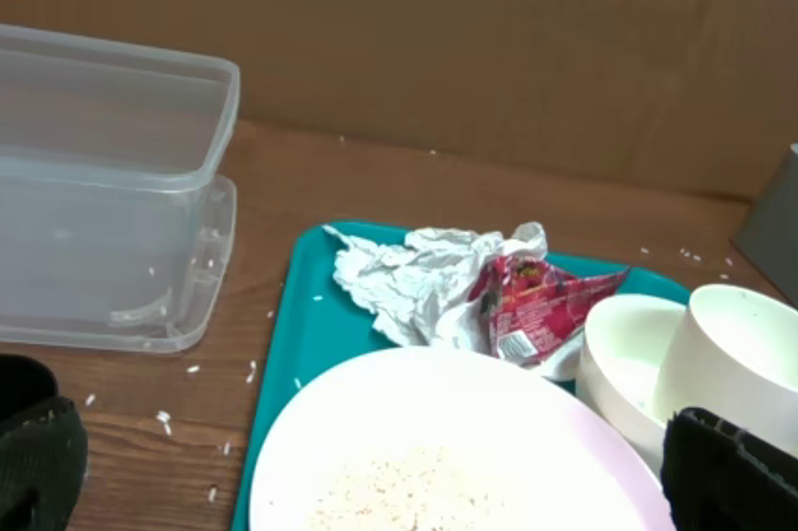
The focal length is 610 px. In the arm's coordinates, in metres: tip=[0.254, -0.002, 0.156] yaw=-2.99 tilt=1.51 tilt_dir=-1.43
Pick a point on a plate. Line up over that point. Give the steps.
Plate: pixel (406, 401)
Spot straight below the gripper: below the picture
Error right in the picture ~ 0.046 m
Error up in the picture ~ 0.158 m
Picture right, in the arm's axes = (cos(yaw), sin(yaw)) = (cos(-2.99), sin(-2.99)) = (-0.989, -0.151)
Picture up, in the arm's axes = (-sin(yaw), cos(yaw)) = (0.151, -0.989)
Move = error right * picture right + error up * picture up = 0.046 * (-0.989, -0.151) + 0.158 * (0.151, -0.989) = (-0.022, -0.163) m
New position = tip + move = (0.254, -0.002) + (-0.022, -0.163) = (0.232, -0.165) m
Distance to move = sqrt((-0.022)**2 + (-0.163)**2) = 0.164 m
Already lined up (within 0.02 m)? 0.164 >= 0.02, so no
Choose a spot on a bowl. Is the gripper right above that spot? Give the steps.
Bowl: pixel (630, 326)
Spot straight below the gripper: below the picture
Error right in the picture ~ 0.176 m
Error up in the picture ~ 0.211 m
Picture right, in the arm's axes = (cos(yaw), sin(yaw)) = (cos(-2.99), sin(-2.99)) = (-0.989, -0.151)
Picture up, in the arm's axes = (-sin(yaw), cos(yaw)) = (0.151, -0.989)
Move = error right * picture right + error up * picture up = 0.176 * (-0.989, -0.151) + 0.211 * (0.151, -0.989) = (-0.142, -0.235) m
New position = tip + move = (0.254, -0.002) + (-0.142, -0.235) = (0.112, -0.237) m
Distance to move = sqrt((-0.142)**2 + (-0.235)**2) = 0.275 m
Lined up (within 0.02 m)? 0.275 >= 0.02, so no
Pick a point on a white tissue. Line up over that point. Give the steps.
White tissue: pixel (406, 281)
Spot straight below the gripper: below the picture
Error right in the picture ~ 0.049 m
Error up in the picture ~ 0.256 m
Picture right, in the arm's axes = (cos(yaw), sin(yaw)) = (cos(-2.99), sin(-2.99)) = (-0.989, -0.151)
Picture up, in the arm's axes = (-sin(yaw), cos(yaw)) = (0.151, -0.989)
Move = error right * picture right + error up * picture up = 0.049 * (-0.989, -0.151) + 0.256 * (0.151, -0.989) = (-0.010, -0.261) m
New position = tip + move = (0.254, -0.002) + (-0.010, -0.261) = (0.244, -0.263) m
Distance to move = sqrt((-0.010)**2 + (-0.261)**2) = 0.261 m
Already lined up (within 0.02 m)? 0.261 >= 0.02, so no
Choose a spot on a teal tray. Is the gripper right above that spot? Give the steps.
Teal tray: pixel (324, 335)
Spot straight below the gripper: below the picture
Error right in the picture ~ 0.001 m
Error up in the picture ~ 0.206 m
Picture right, in the arm's axes = (cos(yaw), sin(yaw)) = (cos(-2.99), sin(-2.99)) = (-0.989, -0.151)
Picture up, in the arm's axes = (-sin(yaw), cos(yaw)) = (0.151, -0.989)
Move = error right * picture right + error up * picture up = 0.001 * (-0.989, -0.151) + 0.206 * (0.151, -0.989) = (0.030, -0.204) m
New position = tip + move = (0.254, -0.002) + (0.030, -0.204) = (0.284, -0.206) m
Distance to move = sqrt(0.030**2 + (-0.204)**2) = 0.206 m
Lined up (within 0.02 m)? 0.206 >= 0.02, so no
